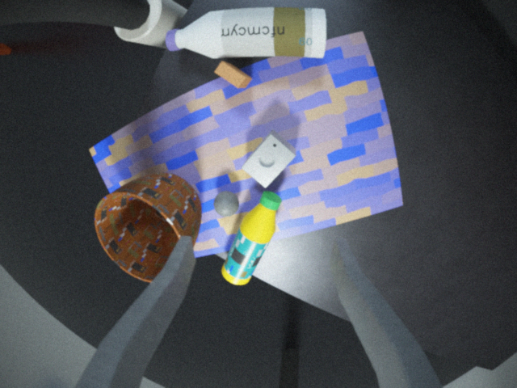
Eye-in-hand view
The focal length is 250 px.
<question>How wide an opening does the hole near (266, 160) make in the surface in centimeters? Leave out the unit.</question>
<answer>2.2</answer>
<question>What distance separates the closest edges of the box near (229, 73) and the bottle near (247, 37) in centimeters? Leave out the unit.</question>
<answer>0.7</answer>
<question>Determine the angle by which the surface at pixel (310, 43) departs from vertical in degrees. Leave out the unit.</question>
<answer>54</answer>
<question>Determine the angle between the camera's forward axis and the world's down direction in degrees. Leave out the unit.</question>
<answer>26</answer>
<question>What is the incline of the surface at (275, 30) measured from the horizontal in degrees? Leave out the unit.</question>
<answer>10</answer>
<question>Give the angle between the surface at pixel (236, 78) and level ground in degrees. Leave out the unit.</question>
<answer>0</answer>
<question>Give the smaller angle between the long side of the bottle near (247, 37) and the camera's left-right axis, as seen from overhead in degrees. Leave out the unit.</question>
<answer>0</answer>
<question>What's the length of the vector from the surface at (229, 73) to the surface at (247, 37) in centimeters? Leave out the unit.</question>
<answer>4.9</answer>
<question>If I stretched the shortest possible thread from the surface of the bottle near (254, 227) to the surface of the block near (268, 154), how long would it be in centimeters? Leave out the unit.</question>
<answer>1.3</answer>
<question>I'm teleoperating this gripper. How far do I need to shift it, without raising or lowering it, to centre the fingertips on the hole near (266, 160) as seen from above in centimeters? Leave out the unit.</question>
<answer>2.1</answer>
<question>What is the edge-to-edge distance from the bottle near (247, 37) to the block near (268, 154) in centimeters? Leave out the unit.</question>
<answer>9.9</answer>
